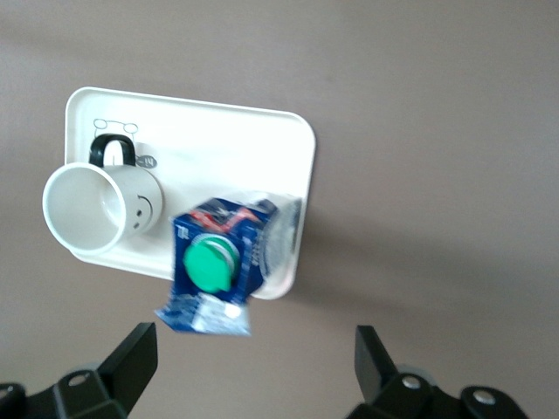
Prompt: Is pixel (60,46) at a shallower depth than pixel (51,304)?
Response: yes

Prompt: I'd like to know how much farther pixel (204,401) is than pixel (402,123) from where the camera is.
Response: about 10.2 centimeters

Prompt: Camera-to-pixel (369,244) range?
Response: about 39.1 centimeters

Prompt: What's the depth of pixel (503,149) in this frame?
Response: about 35.2 centimeters

Prompt: Give me the range from the camera to pixel (537,381).
Response: about 38.9 centimeters

Prompt: How far is pixel (204,401) located from pixel (51,304)?
Response: about 25.7 centimeters

